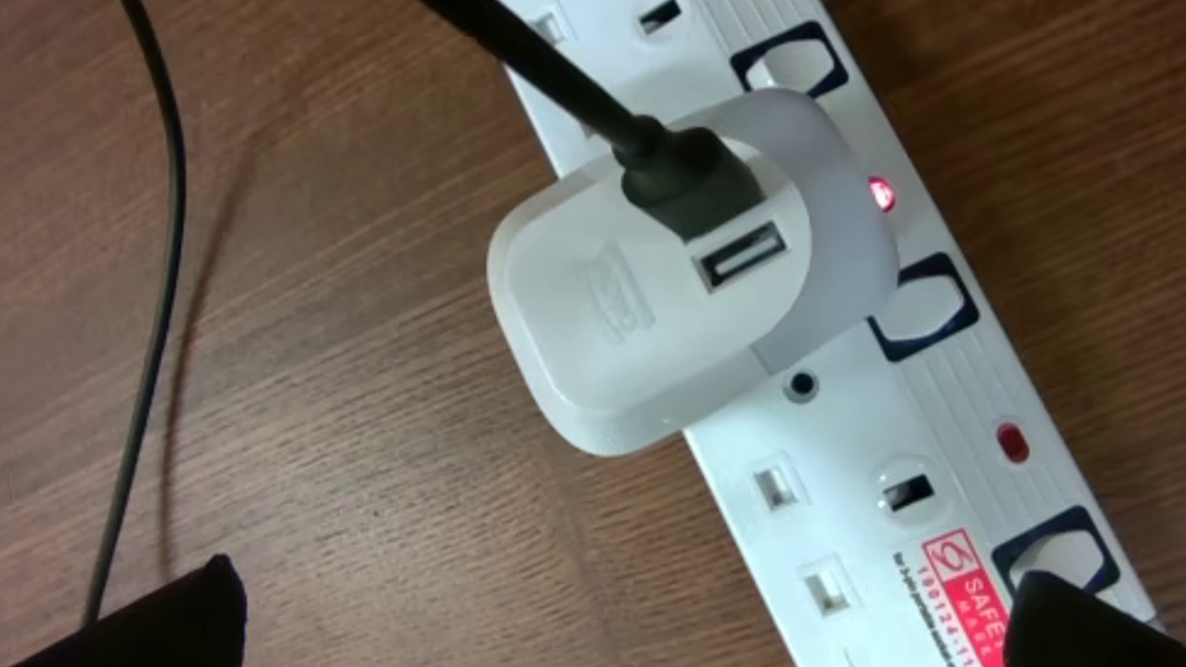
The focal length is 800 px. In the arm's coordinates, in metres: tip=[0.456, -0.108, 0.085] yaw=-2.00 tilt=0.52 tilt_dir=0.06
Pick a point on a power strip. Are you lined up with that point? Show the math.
Power strip: at (891, 475)
Spot straight below the gripper: (715, 498)
Error right in the image: about 0.034 m
Error up in the image: about 0.007 m
Image right, in the arm's axes = (cos(yaw), sin(yaw)) = (cos(-2.00), sin(-2.00)) = (-0.416, -0.909)
Image up, in the arm's axes = (-sin(yaw), cos(yaw)) = (0.909, -0.416)
Move = error right * image right + error up * image up = 0.034 * (-0.416, -0.909) + 0.007 * (0.909, -0.416) = (-0.008, -0.034) m
Goal = tip + move = (0.456, -0.108) + (-0.008, -0.034) = (0.448, -0.142) m
Length of the move = sqrt((-0.008)^2 + (-0.034)^2) = 0.035 m
Lined up (within 0.02 m)? 0.035 >= 0.02, so no
